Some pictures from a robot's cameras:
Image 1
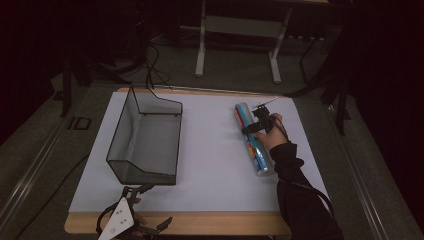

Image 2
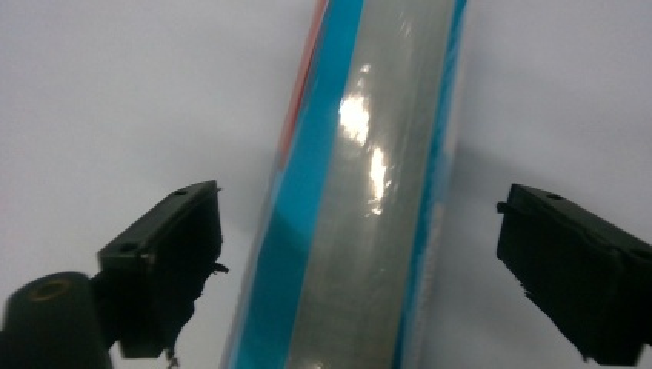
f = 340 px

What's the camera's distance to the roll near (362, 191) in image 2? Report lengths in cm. 9.1 centimeters
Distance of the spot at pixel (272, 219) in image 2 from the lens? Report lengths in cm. 9.4 centimeters
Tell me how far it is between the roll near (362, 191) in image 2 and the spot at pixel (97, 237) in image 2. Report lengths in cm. 13.3 centimeters
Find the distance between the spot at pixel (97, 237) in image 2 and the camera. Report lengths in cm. 15.3 centimeters
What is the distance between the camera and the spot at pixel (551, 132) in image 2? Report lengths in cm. 15.1 centimeters
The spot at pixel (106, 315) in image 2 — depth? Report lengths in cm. 6.1 centimeters
